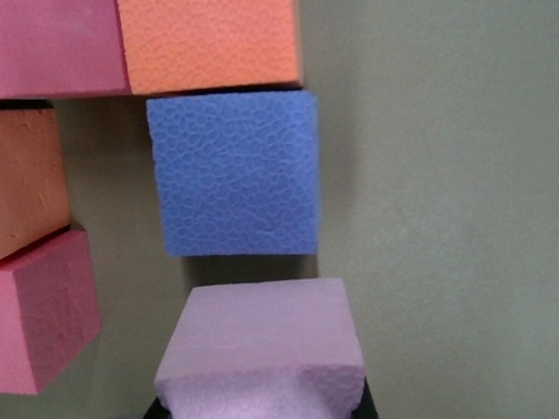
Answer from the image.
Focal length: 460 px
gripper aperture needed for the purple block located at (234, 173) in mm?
60
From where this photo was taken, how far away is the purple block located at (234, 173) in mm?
164
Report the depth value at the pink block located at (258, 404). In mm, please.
125
